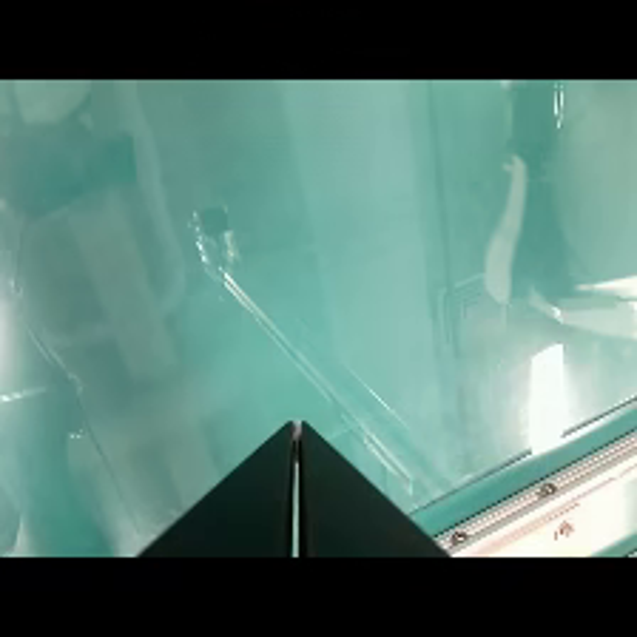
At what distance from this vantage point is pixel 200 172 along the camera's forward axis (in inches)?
9.61

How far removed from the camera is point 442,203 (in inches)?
11.38

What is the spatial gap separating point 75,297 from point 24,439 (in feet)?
0.21

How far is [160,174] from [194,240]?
0.03 meters

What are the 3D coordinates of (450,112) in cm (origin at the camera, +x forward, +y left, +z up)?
(27.2, -6.1, 8.7)

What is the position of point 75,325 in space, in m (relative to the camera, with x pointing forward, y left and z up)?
(0.250, 0.081, 0.001)

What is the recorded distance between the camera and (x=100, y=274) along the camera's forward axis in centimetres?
24.9

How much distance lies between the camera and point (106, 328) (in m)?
0.26

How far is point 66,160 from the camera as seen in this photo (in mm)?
229

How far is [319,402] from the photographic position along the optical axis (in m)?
0.32

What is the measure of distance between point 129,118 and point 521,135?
0.542ft

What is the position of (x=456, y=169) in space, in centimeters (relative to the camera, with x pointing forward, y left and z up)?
(28.4, -6.6, 6.7)

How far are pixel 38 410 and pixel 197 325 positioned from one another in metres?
0.07

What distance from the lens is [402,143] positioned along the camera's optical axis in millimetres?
270

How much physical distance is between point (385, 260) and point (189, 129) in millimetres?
101

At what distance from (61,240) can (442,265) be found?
16.0 cm

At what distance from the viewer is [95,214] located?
0.24 metres

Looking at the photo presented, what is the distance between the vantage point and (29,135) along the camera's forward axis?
8.73 inches
